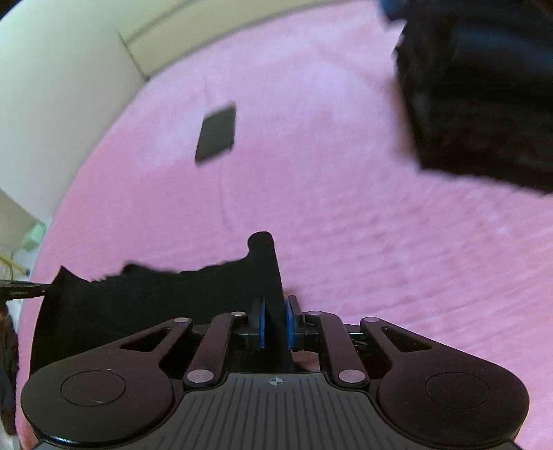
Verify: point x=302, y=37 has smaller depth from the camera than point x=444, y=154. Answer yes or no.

no

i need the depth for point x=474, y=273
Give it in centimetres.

17.8 cm

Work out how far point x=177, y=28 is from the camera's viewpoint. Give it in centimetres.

113.8 cm

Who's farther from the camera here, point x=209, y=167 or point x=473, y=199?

point x=209, y=167

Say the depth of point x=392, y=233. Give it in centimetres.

23.4 cm

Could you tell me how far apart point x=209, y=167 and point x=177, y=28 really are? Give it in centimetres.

150.3 cm

